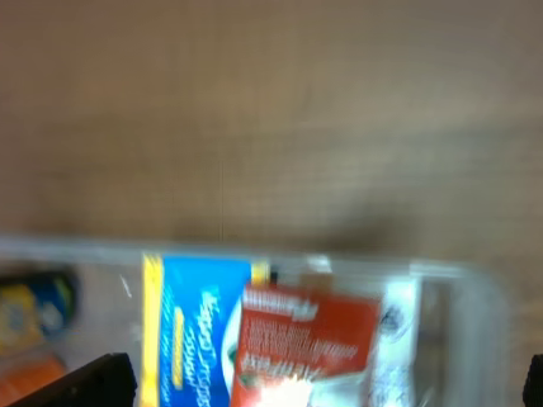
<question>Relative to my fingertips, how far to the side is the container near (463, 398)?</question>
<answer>Right by 8.6 cm</answer>
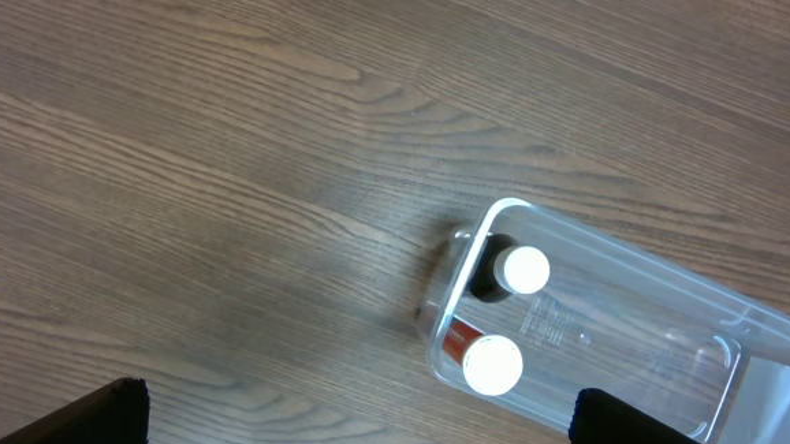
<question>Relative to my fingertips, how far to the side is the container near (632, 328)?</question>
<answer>Right by 25.0 cm</answer>
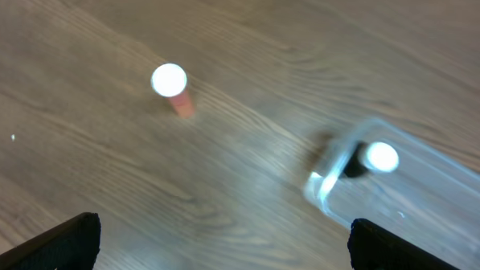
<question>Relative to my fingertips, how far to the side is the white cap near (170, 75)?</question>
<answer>Left by 5.6 cm</answer>
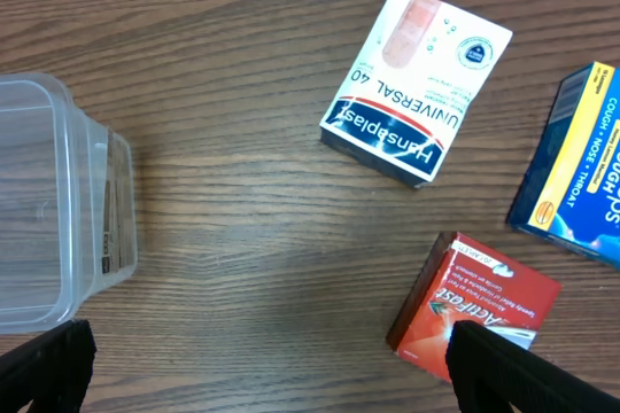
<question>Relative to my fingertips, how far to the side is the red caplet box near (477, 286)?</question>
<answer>Right by 13.0 cm</answer>
